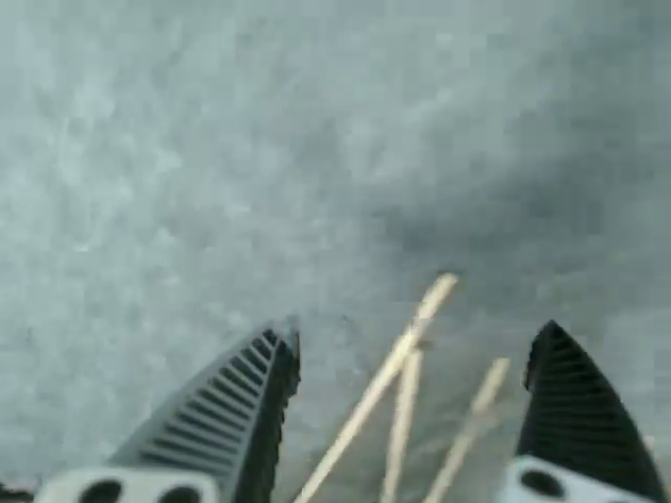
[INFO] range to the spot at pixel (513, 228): 17 cm
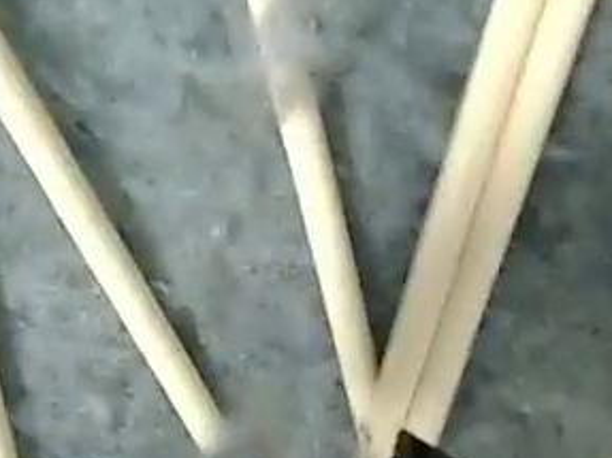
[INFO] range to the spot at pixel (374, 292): 14 cm
